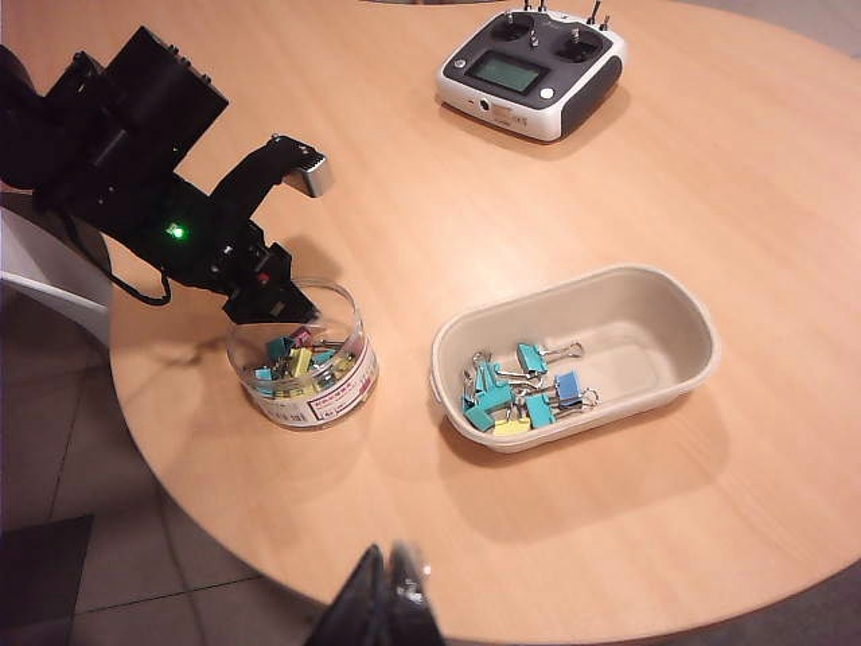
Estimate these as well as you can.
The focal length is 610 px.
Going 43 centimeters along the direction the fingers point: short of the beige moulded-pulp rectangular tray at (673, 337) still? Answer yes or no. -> No.
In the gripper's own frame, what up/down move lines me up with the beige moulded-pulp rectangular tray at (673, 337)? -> Move the gripper 16.1 centimeters down.
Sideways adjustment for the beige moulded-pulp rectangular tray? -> I'd say 17.3 centimeters right.
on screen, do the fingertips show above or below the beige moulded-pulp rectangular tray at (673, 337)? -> The fingertips appear below the beige moulded-pulp rectangular tray at (673, 337) in the photo.
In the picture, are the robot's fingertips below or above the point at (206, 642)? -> In the picture, the robot's fingertips are above the point at (206, 642).
